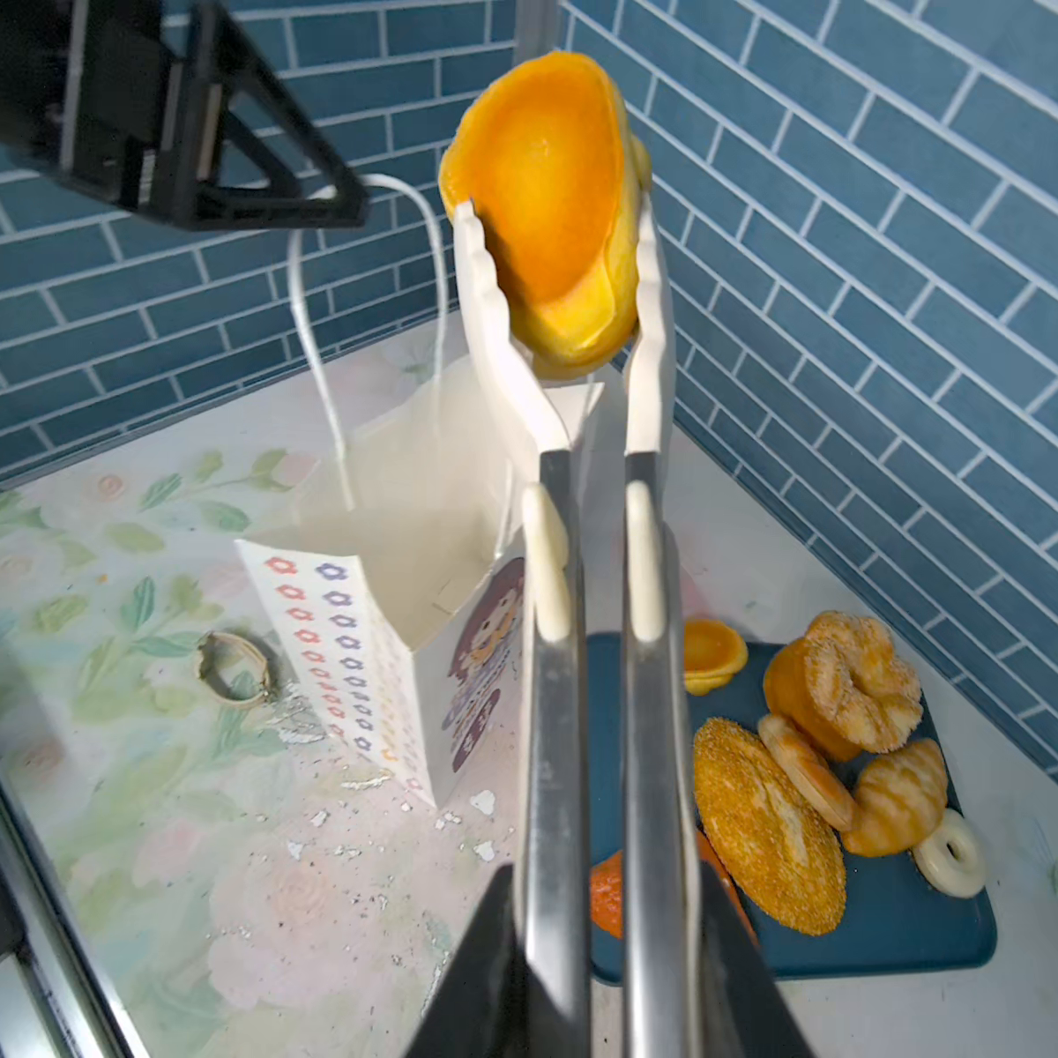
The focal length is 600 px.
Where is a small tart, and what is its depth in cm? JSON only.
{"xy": [715, 651], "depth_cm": 55.5}
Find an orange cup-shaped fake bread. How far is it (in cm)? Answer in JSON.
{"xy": [552, 210], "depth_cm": 13.7}
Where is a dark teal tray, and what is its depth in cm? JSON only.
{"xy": [880, 924], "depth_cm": 51.8}
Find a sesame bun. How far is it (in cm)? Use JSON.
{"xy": [765, 825], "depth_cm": 47.7}
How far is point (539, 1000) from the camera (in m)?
0.067
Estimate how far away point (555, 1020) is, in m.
0.066
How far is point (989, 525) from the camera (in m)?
0.581
